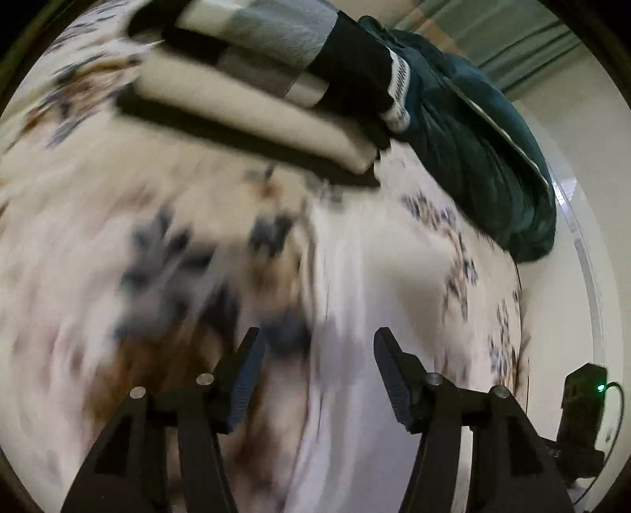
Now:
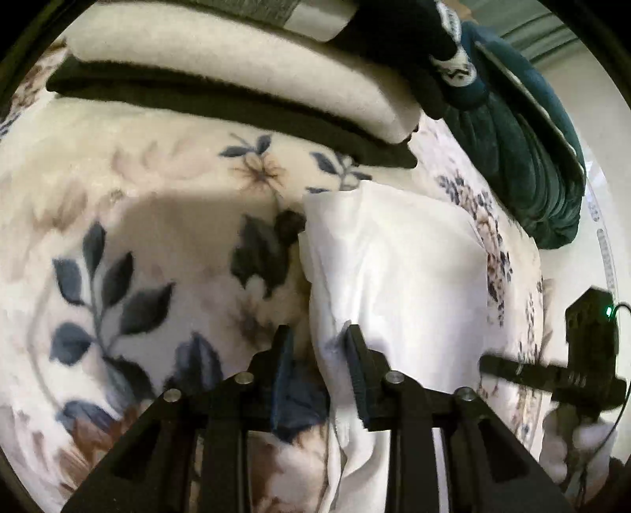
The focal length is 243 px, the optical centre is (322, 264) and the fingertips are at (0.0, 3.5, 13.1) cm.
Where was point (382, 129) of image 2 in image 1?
[348, 162]
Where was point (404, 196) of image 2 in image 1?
[369, 214]
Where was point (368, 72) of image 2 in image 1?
[336, 123]
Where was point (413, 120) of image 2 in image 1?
[370, 155]
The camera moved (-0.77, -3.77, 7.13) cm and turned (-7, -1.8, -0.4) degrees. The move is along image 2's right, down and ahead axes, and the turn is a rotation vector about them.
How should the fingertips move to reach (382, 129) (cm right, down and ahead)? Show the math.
Match in image 1: (348, 162)
Lens distortion: too large to triangulate
Estimated depth ≈ 15.4 cm
Right of the camera ≈ 4.4 cm
Down from the camera ≈ -9.9 cm
From the fingertips = (right, down, depth) - fingertips = (4.4, -9.9, 15.4) - (0.0, 3.5, 13.1) = (4.4, -13.4, 2.3) cm
Between the fingers? no
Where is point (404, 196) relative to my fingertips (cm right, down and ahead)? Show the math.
Match in image 1: (369, 214)
Lens distortion: too large to triangulate
Estimated depth ≈ 17.0 cm
Right of the camera ≈ 6.2 cm
Down from the camera ≈ -5.1 cm
From the fingertips = (right, down, depth) - fingertips = (6.2, -5.1, 17.0) - (0.0, 3.5, 13.1) = (6.2, -8.6, 3.9) cm
Between the fingers? no
